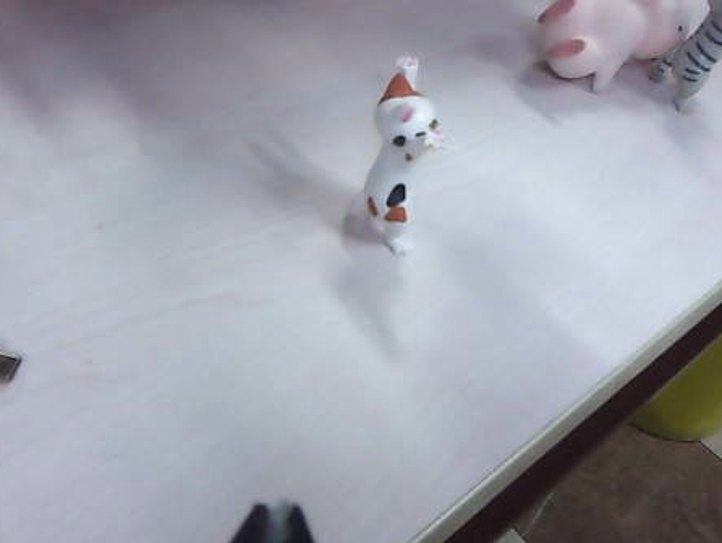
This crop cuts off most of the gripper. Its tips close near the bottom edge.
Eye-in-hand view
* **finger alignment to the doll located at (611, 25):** right 11.2cm, then up 0.9cm
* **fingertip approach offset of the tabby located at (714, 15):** 21.5cm
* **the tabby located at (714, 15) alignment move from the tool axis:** right 14.1cm, then up 1.8cm
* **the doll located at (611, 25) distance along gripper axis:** 23.9cm
